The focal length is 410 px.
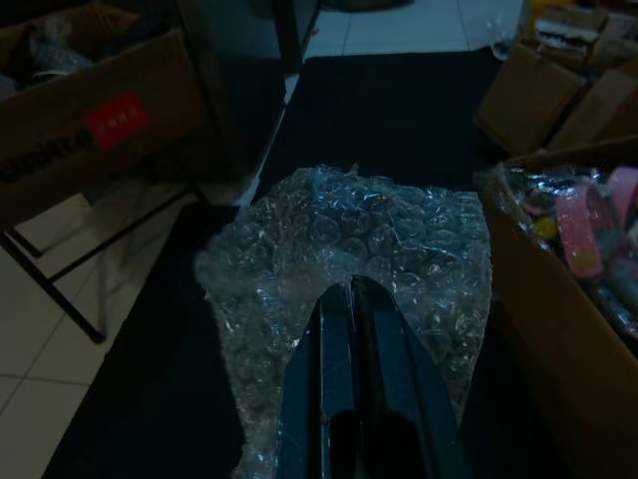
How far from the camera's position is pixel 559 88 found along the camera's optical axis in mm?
1001

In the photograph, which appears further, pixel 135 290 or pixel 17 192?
pixel 135 290

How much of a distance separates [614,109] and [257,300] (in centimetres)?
104.5

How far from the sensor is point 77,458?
0.811m

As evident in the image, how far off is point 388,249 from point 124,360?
0.978 metres

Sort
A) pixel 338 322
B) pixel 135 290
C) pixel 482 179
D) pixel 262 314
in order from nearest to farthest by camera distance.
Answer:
pixel 338 322 → pixel 262 314 → pixel 482 179 → pixel 135 290

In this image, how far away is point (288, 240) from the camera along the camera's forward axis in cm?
13.6

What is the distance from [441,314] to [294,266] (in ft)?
0.153

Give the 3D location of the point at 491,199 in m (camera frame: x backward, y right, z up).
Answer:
(-0.694, 0.297, 0.060)

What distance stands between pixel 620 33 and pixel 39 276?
4.711 feet

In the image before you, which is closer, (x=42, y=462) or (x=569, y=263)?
(x=569, y=263)

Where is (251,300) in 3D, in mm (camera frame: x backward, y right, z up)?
(-132, -22, -22)

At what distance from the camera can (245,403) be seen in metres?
0.123

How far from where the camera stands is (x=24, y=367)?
0.970 meters

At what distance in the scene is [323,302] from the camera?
0.309 feet

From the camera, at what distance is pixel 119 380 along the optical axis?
0.903m

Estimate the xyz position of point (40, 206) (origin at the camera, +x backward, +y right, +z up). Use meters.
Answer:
(-0.688, -0.471, 0.048)

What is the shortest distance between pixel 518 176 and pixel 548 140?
498 mm

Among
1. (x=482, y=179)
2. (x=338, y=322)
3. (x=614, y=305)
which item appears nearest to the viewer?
(x=338, y=322)

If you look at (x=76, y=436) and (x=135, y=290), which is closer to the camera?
(x=76, y=436)

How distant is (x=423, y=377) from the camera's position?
0.241ft

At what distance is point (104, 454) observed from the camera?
80.7cm

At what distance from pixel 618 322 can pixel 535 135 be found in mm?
675
